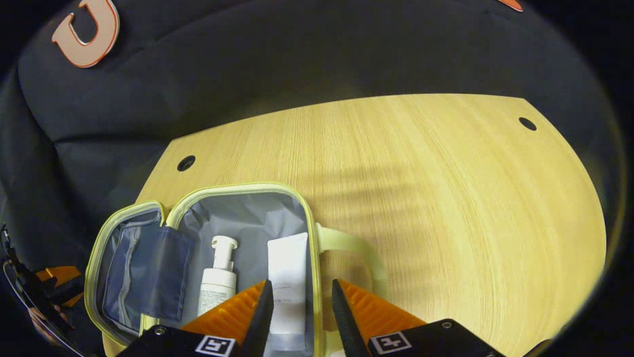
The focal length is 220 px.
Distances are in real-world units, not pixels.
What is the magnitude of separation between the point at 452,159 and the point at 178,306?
47.0 centimetres

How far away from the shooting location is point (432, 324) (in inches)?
2.70

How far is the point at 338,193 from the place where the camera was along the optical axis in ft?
1.010

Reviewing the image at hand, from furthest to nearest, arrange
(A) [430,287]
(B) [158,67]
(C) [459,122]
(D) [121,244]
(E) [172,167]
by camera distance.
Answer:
(E) [172,167], (C) [459,122], (B) [158,67], (D) [121,244], (A) [430,287]

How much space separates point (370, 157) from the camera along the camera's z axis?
13.37 inches

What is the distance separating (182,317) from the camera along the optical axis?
185 mm

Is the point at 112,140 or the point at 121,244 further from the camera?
the point at 112,140

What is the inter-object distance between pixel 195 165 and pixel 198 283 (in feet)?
0.969

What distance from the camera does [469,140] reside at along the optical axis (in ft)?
1.069

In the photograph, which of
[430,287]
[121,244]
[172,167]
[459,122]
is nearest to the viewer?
[430,287]

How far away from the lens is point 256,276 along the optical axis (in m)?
0.234

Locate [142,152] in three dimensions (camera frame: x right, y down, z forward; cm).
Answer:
(-48.5, -9.4, 46.5)

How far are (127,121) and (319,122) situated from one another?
477 mm

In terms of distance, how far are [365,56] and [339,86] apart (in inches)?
3.72

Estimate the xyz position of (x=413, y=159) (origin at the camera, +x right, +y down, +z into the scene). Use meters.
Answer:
(0.153, -0.035, 0.321)

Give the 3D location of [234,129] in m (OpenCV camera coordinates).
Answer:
(-0.189, -0.131, 0.470)

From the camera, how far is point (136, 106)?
13.58 inches

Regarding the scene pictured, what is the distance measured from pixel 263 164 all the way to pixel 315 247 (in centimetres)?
22.0

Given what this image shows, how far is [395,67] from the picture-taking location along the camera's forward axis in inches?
13.91

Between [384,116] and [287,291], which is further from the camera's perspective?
[384,116]

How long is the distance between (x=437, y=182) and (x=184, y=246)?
37.4 centimetres

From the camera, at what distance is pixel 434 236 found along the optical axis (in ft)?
0.778

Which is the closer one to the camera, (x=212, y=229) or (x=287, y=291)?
(x=287, y=291)
